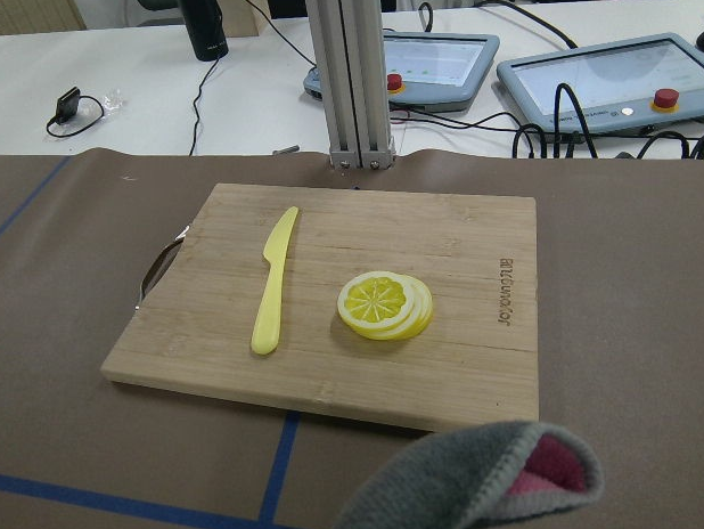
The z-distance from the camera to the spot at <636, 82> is 30 in.
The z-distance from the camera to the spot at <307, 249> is 19 in.
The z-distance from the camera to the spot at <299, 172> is 23 in.
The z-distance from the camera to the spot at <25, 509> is 14 in.
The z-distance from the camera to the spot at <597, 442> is 13 in.
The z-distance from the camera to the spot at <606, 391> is 14 in.
